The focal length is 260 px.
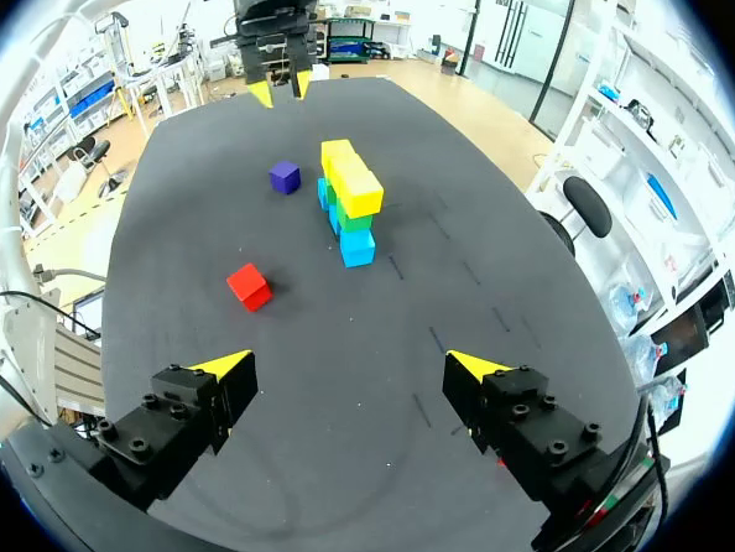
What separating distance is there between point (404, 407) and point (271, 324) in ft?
0.479

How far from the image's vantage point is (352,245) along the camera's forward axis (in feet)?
0.847

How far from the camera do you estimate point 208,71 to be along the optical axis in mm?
2203

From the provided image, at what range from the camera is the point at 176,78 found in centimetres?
204.7

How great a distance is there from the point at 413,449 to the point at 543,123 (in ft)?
12.262

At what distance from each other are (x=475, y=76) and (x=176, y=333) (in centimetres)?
468.5

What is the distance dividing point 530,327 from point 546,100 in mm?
3690

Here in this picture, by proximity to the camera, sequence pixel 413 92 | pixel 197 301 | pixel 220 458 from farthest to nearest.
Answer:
pixel 413 92, pixel 197 301, pixel 220 458

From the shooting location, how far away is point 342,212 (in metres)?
0.247

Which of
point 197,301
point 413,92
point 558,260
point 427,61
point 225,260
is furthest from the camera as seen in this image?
point 427,61

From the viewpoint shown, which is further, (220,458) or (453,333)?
(453,333)

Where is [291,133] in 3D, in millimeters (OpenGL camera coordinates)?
(-137, 258, -408)

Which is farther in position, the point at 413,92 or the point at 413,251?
the point at 413,92

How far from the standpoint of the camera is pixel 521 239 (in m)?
0.331

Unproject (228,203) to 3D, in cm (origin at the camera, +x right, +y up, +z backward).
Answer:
(-18.9, 9.7, -31.0)

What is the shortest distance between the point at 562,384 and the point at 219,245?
44.4cm

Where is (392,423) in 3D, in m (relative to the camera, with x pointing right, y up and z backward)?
(0.023, -0.131, -0.204)

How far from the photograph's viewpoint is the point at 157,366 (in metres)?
0.195

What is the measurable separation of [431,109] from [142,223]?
63.3 cm

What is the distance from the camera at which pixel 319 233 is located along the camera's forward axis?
299 mm

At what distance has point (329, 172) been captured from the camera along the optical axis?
0.250 metres

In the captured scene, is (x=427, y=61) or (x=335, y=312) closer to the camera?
(x=335, y=312)

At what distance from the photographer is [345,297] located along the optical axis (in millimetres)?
262
